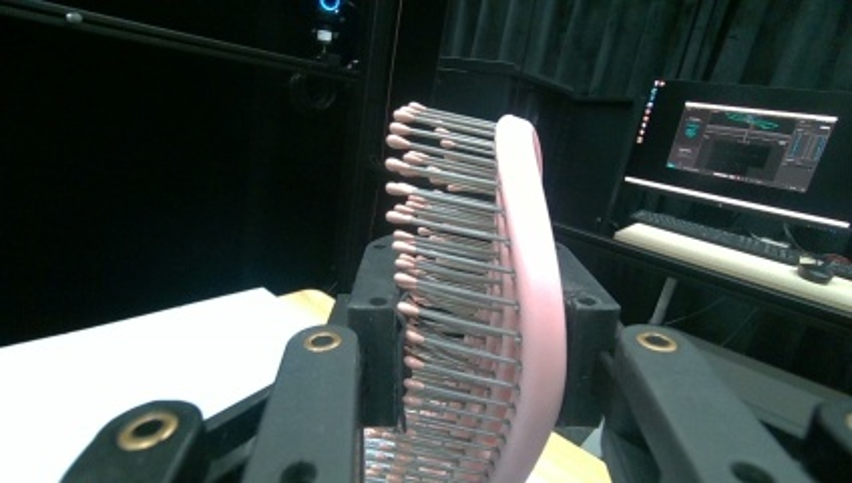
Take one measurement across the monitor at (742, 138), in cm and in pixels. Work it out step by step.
True span ≈ 35.5 cm
Endpoints: (737, 209), (746, 86)
Apparent span = √((746 - 737)² + (209 - 86)²) = 123 px
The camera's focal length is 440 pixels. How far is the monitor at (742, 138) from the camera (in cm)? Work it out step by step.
Distance = focal length × true span / apparent span = 440 × 35.5 / 123 = 127.0 cm
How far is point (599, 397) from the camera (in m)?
0.079
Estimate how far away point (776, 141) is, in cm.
123.3
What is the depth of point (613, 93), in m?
1.828
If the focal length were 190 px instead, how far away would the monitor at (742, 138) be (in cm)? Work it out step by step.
Distance = focal length × true span / apparent span = 190 × 35.5 / 123 = 54.8 cm
